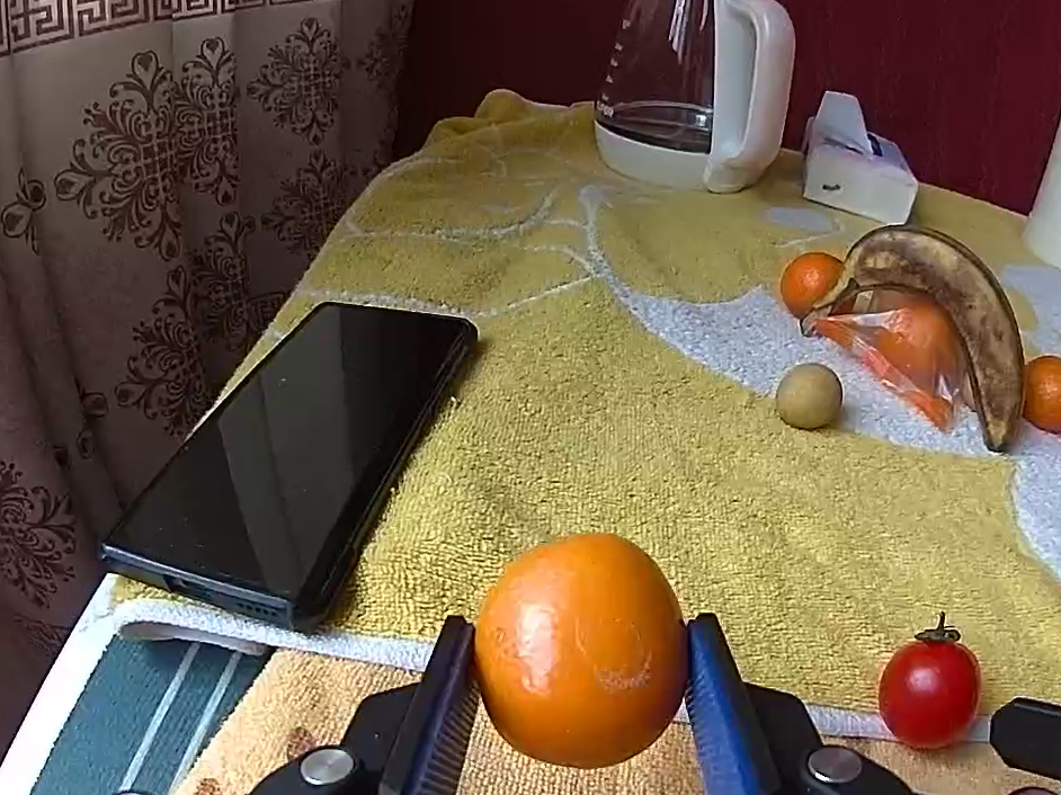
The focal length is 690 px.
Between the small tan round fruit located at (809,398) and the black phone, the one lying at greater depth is the small tan round fruit.
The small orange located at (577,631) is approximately 3.5 cm in width.
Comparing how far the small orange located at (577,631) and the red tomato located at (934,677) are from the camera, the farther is the red tomato.
